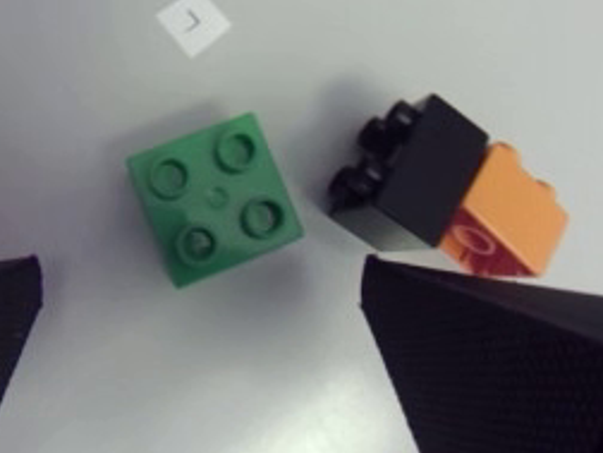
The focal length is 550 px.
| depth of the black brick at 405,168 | 12.0 cm |
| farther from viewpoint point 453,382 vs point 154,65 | point 154,65 |
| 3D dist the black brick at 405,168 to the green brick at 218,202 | 4.2 cm |
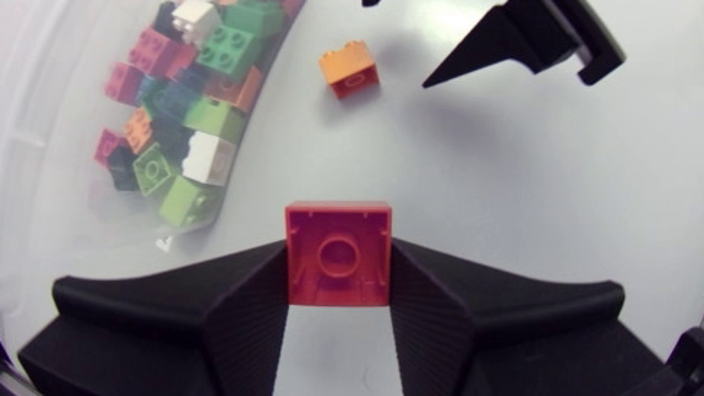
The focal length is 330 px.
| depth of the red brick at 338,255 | 10.1 cm |
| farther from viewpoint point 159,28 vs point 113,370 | point 159,28 |
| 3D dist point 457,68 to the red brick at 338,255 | 10.6 cm |
